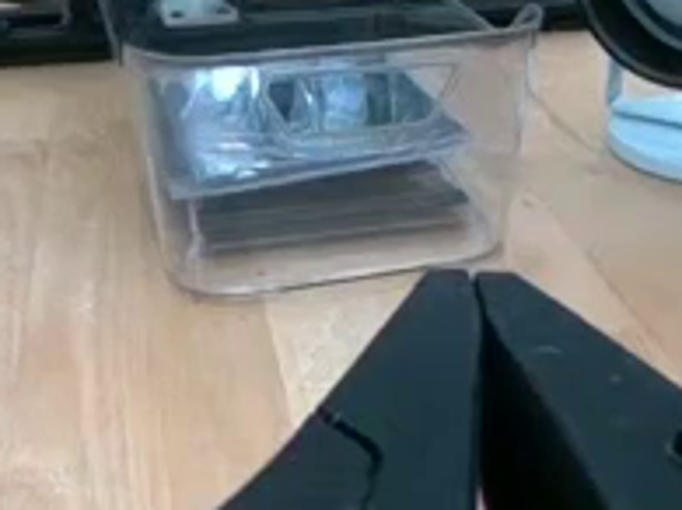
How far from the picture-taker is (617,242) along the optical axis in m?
0.496

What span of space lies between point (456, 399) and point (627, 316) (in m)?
0.381

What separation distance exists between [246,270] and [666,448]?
0.407 meters

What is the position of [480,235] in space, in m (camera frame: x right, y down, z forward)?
(0.061, -0.009, 0.490)

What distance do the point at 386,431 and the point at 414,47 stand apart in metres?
0.379

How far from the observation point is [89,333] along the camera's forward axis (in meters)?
0.441

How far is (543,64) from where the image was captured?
70.8 centimetres

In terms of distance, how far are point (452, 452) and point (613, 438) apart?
1.1 cm

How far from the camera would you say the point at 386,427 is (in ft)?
0.242

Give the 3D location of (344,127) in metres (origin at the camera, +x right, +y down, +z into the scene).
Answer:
(0.002, -0.053, 0.460)

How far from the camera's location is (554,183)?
551 millimetres

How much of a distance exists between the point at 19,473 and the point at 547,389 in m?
0.317

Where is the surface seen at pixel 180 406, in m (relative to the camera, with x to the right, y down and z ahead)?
(-0.055, 0.051, 0.398)

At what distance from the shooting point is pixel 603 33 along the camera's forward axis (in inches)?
20.48

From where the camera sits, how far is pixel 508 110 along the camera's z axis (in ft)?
1.529

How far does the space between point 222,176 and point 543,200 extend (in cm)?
16.4

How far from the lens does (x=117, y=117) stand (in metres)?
0.639

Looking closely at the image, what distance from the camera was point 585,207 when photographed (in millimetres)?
527
